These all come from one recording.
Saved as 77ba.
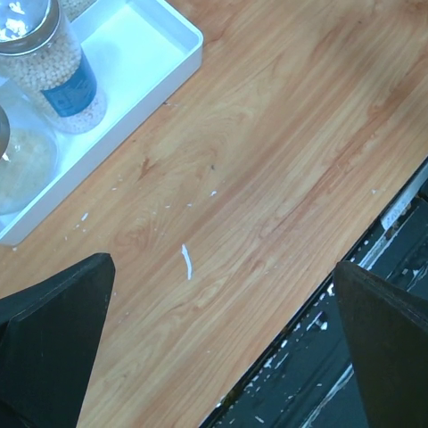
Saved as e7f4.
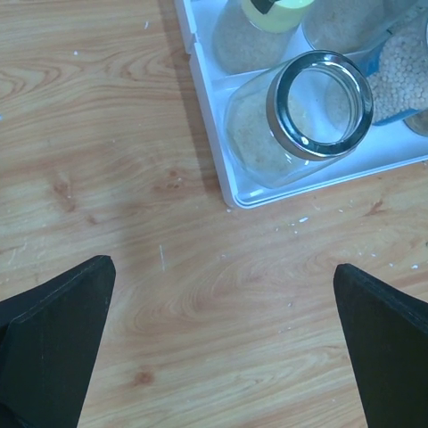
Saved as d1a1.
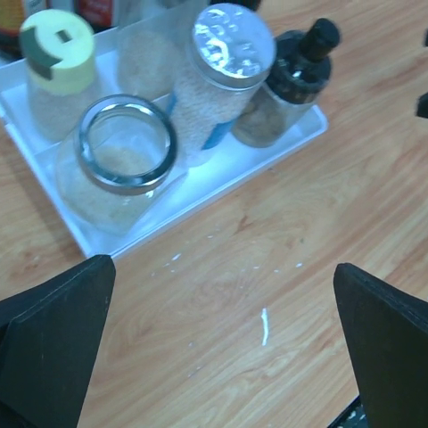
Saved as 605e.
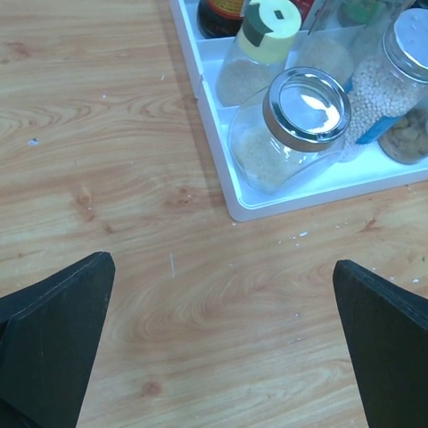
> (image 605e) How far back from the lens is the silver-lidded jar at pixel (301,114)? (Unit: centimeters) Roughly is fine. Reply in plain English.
The silver-lidded jar at pixel (301,114) lies at roughly 30 centimeters from the camera.
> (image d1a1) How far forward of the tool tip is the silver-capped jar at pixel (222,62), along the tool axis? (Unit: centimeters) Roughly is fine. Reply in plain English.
Moving straight along its axis, the tool tip reaches the level of the silver-capped jar at pixel (222,62) after 15 centimeters.
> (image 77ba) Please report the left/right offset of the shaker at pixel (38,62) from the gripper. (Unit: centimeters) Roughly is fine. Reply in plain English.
Laterally, the shaker at pixel (38,62) lies away from the gripper tips by 13 centimeters left.
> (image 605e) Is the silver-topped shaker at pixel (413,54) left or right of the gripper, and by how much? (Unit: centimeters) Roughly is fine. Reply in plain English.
The lateral shift required before the jaws line up with the silver-topped shaker at pixel (413,54) is 13 centimeters right.
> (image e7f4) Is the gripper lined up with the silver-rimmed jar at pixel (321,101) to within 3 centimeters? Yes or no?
No.
